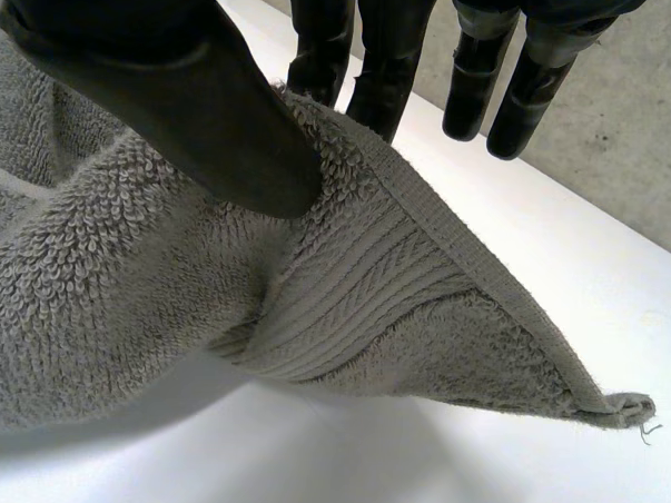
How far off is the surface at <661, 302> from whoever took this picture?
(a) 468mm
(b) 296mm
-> (a)
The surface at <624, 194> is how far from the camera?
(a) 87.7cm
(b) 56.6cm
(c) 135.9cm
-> (b)
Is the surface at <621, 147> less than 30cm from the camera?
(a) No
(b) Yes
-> (a)
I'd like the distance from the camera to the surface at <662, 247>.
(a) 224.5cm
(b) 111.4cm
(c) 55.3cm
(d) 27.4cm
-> (c)
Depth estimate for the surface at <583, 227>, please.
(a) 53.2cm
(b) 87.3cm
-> (a)
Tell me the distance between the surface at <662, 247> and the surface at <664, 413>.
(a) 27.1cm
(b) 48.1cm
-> (a)
